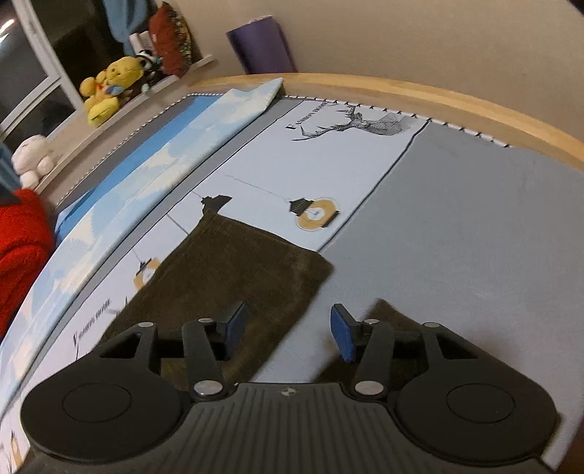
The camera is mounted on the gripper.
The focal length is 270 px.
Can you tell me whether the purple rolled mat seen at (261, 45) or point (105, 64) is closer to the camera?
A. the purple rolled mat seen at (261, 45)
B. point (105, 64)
A
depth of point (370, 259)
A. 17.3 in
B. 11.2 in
B
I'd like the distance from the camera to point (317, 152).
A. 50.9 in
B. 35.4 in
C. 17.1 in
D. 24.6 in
C
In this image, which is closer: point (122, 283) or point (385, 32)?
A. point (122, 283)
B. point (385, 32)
A
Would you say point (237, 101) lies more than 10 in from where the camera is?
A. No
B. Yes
B
